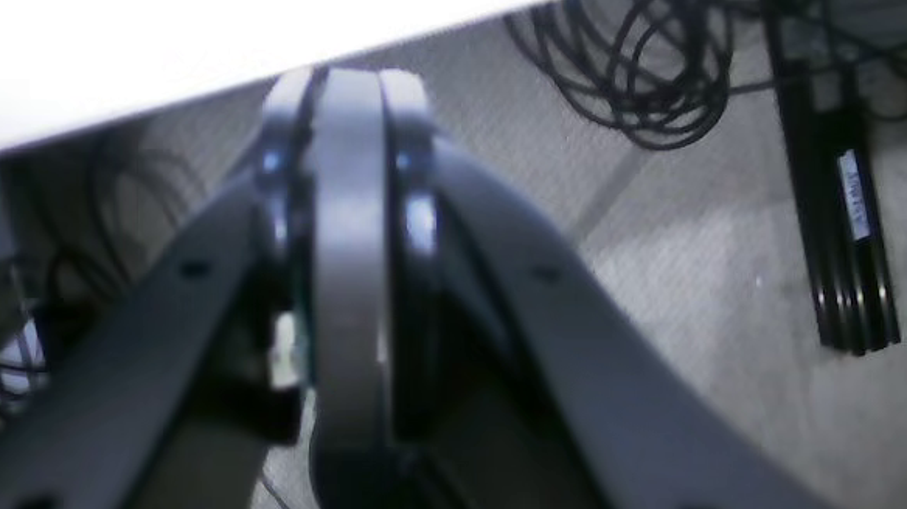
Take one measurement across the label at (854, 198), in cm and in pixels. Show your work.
Real size ~ 10.5 cm
Edges: (845, 153), (862, 239)
Size in pixels = sqrt((862 - 845)**2 + (239 - 153)**2) = 88 px
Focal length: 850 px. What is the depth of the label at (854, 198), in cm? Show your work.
Depth = focal length * real size / size in pixels = 850 * 10.5 / 88 = 101.4 cm
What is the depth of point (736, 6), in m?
0.961
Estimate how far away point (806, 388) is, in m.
1.030
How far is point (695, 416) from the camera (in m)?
0.065
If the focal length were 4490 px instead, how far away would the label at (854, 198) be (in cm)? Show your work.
Depth = focal length * real size / size in pixels = 4490 * 10.5 / 88 = 535.7 cm
